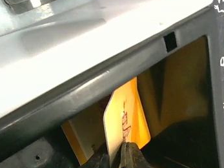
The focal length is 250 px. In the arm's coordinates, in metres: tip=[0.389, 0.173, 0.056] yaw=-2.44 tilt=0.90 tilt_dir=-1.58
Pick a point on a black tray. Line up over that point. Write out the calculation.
Black tray: at (181, 147)
Where the gripper would land: (81, 130)
Offset right in the image: about 0.054 m
Offset up in the image: about -0.012 m
Image right, in the arm's axes = (cos(yaw), sin(yaw)) = (cos(-2.44), sin(-2.44)) = (-0.764, -0.645)
Image up, in the arm's axes = (-sin(yaw), cos(yaw)) = (0.645, -0.764)
Move = offset right * image right + offset up * image up = 0.054 * (-0.764, -0.645) + (-0.012) * (0.645, -0.764) = (-0.049, -0.026) m
Goal = tip + move = (0.389, 0.173) + (-0.049, -0.026) = (0.340, 0.147) m
Distance to move = sqrt((-0.049)^2 + (-0.026)^2) = 0.055 m
Lined up before the move (within 0.02 m)? 0.055 >= 0.02, so no
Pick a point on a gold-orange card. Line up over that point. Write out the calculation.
Gold-orange card: at (124, 114)
Where the gripper would land: (81, 130)
Offset right in the image: about 0.004 m
Offset up in the image: about 0.019 m
Image right, in the arm's axes = (cos(yaw), sin(yaw)) = (cos(-2.44), sin(-2.44)) = (-0.764, -0.645)
Image up, in the arm's axes = (-sin(yaw), cos(yaw)) = (0.645, -0.764)
Move = offset right * image right + offset up * image up = 0.004 * (-0.764, -0.645) + 0.019 * (0.645, -0.764) = (0.009, -0.017) m
Goal = tip + move = (0.389, 0.173) + (0.009, -0.017) = (0.398, 0.156) m
Distance to move = sqrt(0.009^2 + (-0.017)^2) = 0.019 m
Lined up before the move (within 0.02 m)? 0.019 < 0.02, so yes
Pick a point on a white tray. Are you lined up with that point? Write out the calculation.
White tray: at (20, 57)
Where the gripper would land: (81, 130)
Offset right in the image: about -0.060 m
Offset up in the image: about 0.051 m
Image right, in the arm's axes = (cos(yaw), sin(yaw)) = (cos(-2.44), sin(-2.44)) = (-0.764, -0.645)
Image up, in the arm's axes = (-sin(yaw), cos(yaw)) = (0.645, -0.764)
Move = offset right * image right + offset up * image up = -0.060 * (-0.764, -0.645) + 0.051 * (0.645, -0.764) = (0.079, 0.000) m
Goal = tip + move = (0.389, 0.173) + (0.079, 0.000) = (0.468, 0.173) m
Distance to move = sqrt(0.079^2 + 0.000^2) = 0.079 m
Lined up (within 0.02 m)? 0.079 >= 0.02, so no
